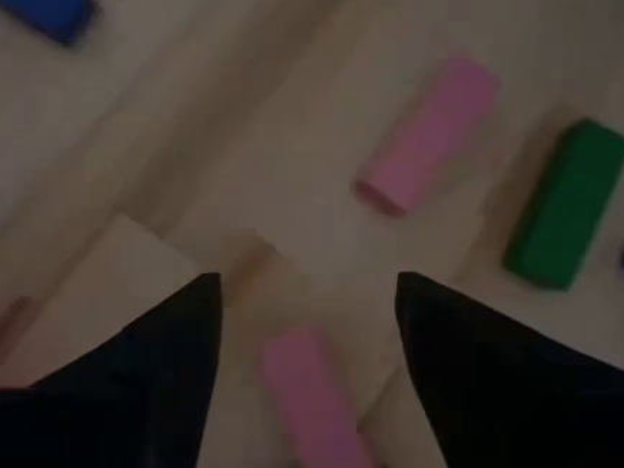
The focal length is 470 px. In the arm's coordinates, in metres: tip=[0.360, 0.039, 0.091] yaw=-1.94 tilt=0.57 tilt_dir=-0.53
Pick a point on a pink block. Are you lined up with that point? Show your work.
Pink block: pixel (311, 397)
Where the gripper would land: (269, 303)
Gap right in the image ≈ 0.017 m
Gap up in the image ≈ -0.039 m
Image right, in the arm's axes = (cos(yaw), sin(yaw)) = (cos(-1.94), sin(-1.94)) = (-0.361, -0.933)
Image up, in the arm's axes = (-sin(yaw), cos(yaw)) = (0.933, -0.361)
Move = gap right * image right + gap up * image up = 0.017 * (-0.361, -0.933) + (-0.039) * (0.933, -0.361) = (-0.043, -0.002) m
Target = tip + move = (0.360, 0.039) + (-0.043, -0.002) = (0.317, 0.037) m
Distance to move = sqrt((-0.043)^2 + (-0.002)^2) = 0.043 m
Lined up (within 0.02 m)? 0.043 >= 0.02, so no
